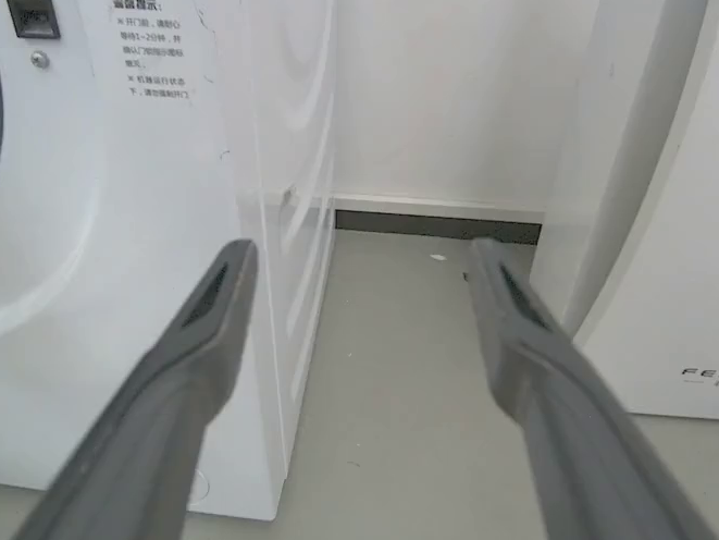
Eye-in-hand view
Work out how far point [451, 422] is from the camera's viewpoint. ~656 mm
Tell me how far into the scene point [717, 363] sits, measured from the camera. ~574 mm
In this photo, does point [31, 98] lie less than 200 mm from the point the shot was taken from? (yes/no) no
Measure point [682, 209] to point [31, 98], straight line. ~484 mm
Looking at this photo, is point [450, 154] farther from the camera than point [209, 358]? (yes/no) yes
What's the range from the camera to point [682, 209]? ~446 mm
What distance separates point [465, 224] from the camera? ~919 mm
